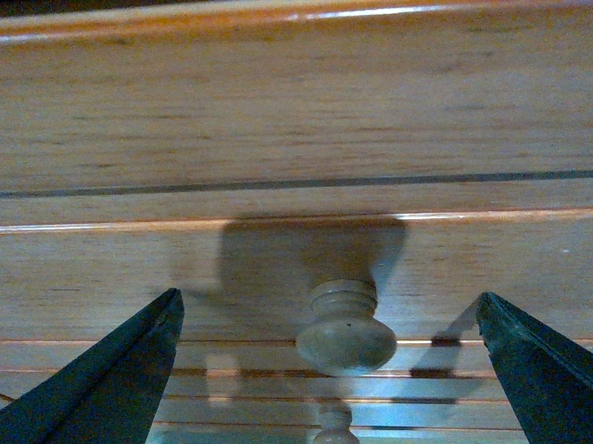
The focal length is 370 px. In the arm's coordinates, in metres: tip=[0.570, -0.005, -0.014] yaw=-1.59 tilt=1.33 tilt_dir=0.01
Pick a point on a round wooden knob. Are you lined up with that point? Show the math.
Round wooden knob: pixel (346, 342)
Spot straight below the gripper: (328, 304)
Error right in the image ≈ 0.003 m
Error up in the image ≈ -0.017 m
Image right, in the arm's axes = (cos(yaw), sin(yaw)) = (cos(-1.59), sin(-1.59)) = (-0.019, -1.000)
Image up, in the arm's axes = (-sin(yaw), cos(yaw)) = (1.000, -0.019)
Move = error right * image right + error up * image up = 0.003 * (-0.019, -1.000) + (-0.017) * (1.000, -0.019) = (-0.017, -0.003) m
Target = tip + move = (0.570, -0.005) + (-0.017, -0.003) = (0.553, -0.008) m
Distance to move = sqrt((-0.017)^2 + (-0.003)^2) = 0.017 m
Lined up (within 0.02 m)? 0.017 < 0.02, so yes
